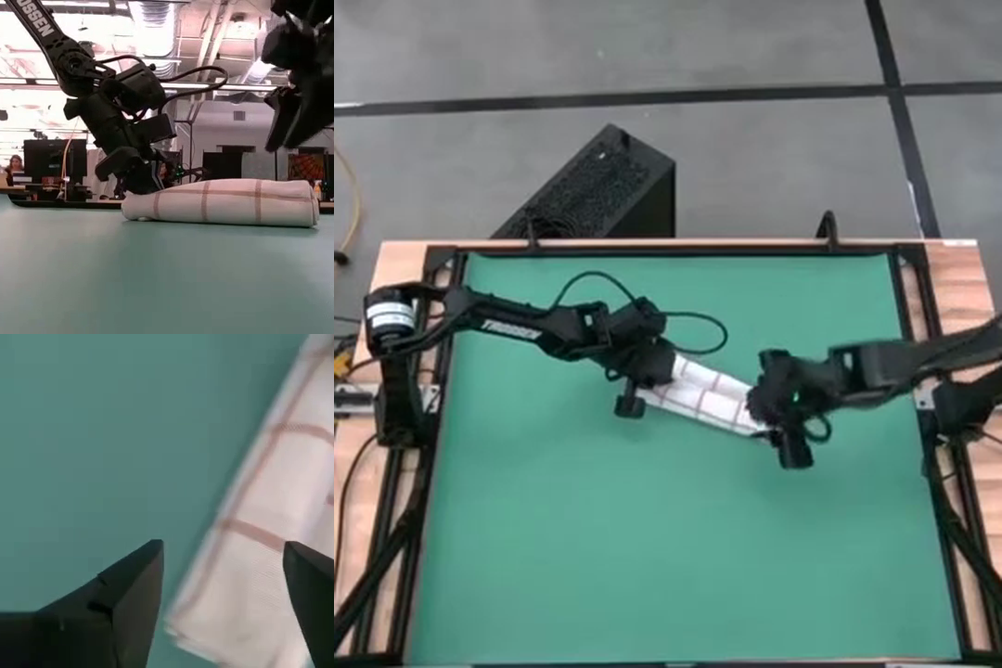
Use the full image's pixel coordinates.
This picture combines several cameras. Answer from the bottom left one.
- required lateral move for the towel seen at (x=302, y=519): right
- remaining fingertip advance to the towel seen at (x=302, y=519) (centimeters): 9.3
